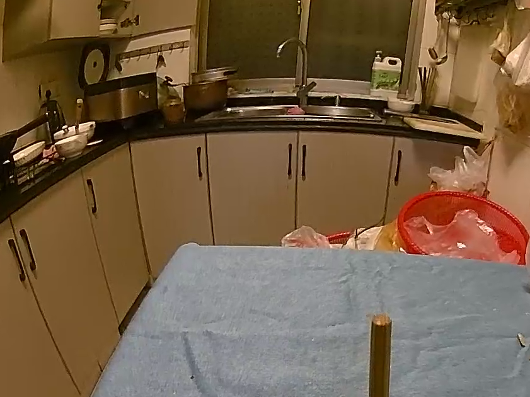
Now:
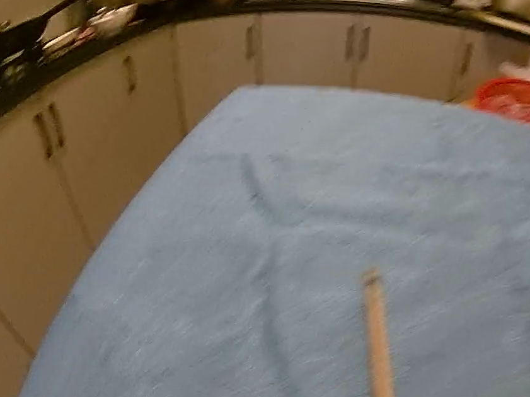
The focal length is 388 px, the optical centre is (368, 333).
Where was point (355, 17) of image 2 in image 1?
[293, 135]
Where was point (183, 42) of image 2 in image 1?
[139, 162]
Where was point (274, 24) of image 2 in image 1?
[221, 144]
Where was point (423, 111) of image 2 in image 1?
[336, 263]
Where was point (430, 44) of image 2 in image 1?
[363, 156]
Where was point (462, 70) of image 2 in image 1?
[394, 179]
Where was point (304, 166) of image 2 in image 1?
[231, 342]
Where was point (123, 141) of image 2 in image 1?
[88, 262]
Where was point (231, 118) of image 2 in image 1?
[175, 287]
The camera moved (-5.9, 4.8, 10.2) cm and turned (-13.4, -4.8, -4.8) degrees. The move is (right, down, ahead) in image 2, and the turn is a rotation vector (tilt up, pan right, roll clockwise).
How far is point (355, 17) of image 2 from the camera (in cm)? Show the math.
Same point in image 1: (293, 135)
Lens distortion: too large to triangulate
Estimated depth ≈ 101.3 cm
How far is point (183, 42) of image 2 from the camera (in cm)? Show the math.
Same point in image 1: (139, 162)
Lens distortion: too large to triangulate
Estimated depth ≈ 104.0 cm
